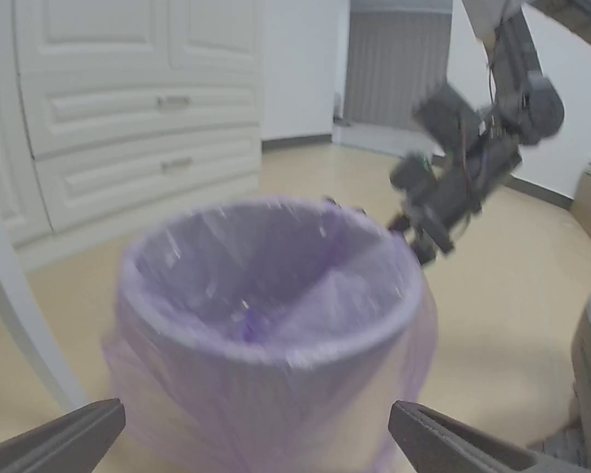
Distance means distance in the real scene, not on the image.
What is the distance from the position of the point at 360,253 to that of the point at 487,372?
0.36 meters

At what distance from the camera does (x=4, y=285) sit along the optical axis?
0.14 m

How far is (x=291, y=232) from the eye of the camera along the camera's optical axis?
30.3 centimetres

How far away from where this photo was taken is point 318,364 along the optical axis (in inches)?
4.94

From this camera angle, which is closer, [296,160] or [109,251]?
[109,251]

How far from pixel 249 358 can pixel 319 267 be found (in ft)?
0.61

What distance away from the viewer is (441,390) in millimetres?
375

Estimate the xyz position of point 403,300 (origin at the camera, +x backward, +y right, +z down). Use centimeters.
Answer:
(-17.6, 6.9, 3.9)

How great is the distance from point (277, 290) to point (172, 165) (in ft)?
2.17

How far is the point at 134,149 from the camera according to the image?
679 millimetres

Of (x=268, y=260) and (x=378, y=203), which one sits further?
(x=378, y=203)

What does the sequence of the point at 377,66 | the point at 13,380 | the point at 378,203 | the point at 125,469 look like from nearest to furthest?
the point at 125,469, the point at 13,380, the point at 378,203, the point at 377,66

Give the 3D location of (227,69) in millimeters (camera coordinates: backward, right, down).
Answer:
(-850, -205, -553)

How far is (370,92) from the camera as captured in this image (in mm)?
5929

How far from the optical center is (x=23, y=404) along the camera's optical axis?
24.4 cm

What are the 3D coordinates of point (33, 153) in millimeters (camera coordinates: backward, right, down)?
(-458, -565, -202)

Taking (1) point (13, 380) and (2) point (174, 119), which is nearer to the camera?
(1) point (13, 380)

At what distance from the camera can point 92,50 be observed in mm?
497

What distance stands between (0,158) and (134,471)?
0.65m

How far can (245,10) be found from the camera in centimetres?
82.4

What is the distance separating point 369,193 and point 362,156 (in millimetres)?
1030

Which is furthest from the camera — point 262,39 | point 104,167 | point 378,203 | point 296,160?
point 296,160

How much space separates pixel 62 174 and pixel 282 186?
0.85 meters
